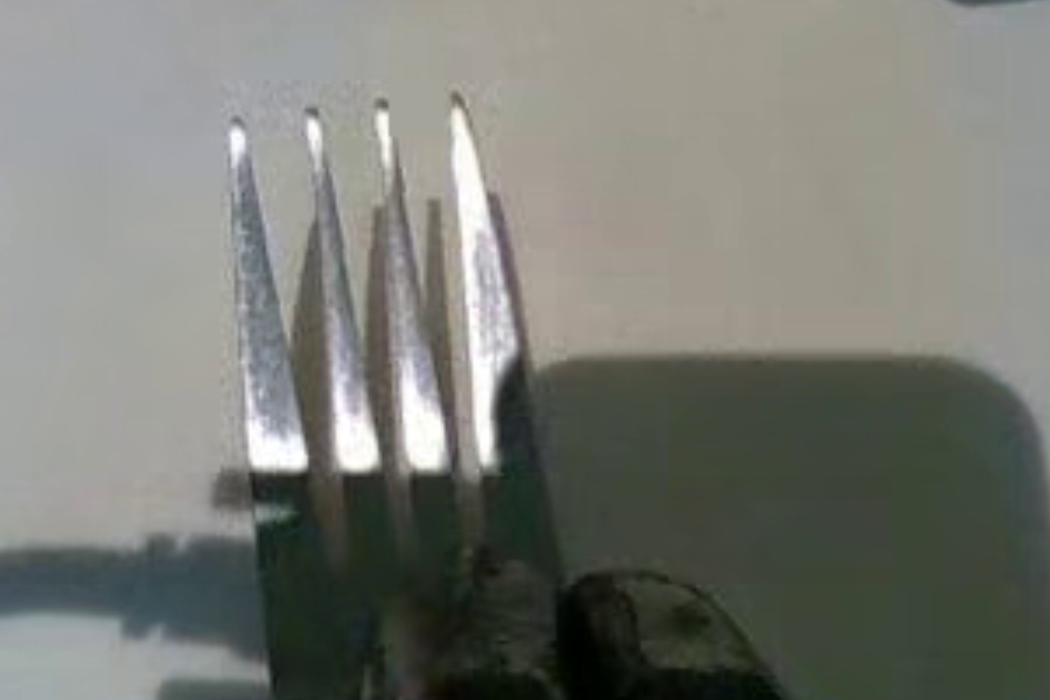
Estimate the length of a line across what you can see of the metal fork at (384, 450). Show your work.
True size ≈ 2.6 cm
Opposite edges: (250, 465), (532, 434)
Size in the image = √((532 − 250)² + (465 − 434)²) = 284 px
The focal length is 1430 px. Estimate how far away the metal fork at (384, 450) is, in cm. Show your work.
Distance = focal length × true size ÷ size in the image = 1430 × 2.6 ÷ 284 = 13.1 cm
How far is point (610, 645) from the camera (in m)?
0.085
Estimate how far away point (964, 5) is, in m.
0.166
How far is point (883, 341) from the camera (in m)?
0.137
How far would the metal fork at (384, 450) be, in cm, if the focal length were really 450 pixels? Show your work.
Distance = focal length × true size ÷ size in the image = 450 × 2.6 ÷ 284 = 4.1 cm
